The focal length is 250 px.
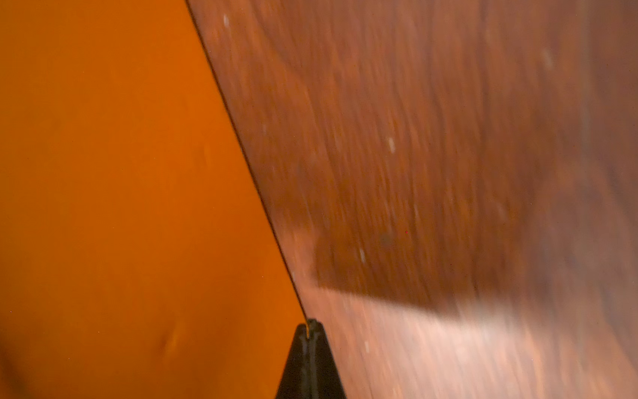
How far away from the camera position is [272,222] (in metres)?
0.108

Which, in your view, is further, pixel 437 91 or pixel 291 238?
pixel 291 238

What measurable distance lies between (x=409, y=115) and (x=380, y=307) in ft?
0.214

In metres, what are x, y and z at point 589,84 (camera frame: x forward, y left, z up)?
(0.052, -0.055, 0.022)

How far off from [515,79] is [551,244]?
3.9 cm

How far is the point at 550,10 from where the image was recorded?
0.051 m

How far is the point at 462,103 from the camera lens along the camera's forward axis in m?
0.063

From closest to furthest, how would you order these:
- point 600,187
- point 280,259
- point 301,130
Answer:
point 600,187 → point 301,130 → point 280,259

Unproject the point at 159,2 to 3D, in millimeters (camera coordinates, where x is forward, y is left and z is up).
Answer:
(80, 52, 60)

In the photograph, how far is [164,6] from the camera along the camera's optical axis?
0.267 ft

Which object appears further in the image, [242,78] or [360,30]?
[242,78]

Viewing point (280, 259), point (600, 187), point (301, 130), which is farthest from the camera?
point (280, 259)

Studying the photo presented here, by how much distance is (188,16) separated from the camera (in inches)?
3.50

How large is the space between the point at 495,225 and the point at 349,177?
43 mm

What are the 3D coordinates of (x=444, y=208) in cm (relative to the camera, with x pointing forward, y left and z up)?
(7.3, -3.6, -0.2)

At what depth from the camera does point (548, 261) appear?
0.066 m

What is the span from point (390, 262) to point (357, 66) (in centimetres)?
5.9

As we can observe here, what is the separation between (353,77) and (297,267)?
7.3 centimetres

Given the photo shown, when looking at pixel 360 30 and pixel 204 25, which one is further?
pixel 204 25

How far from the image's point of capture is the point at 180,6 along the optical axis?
0.086 metres

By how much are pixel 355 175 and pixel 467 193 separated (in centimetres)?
3.2

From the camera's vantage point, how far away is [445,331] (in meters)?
0.086

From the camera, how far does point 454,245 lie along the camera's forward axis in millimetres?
75
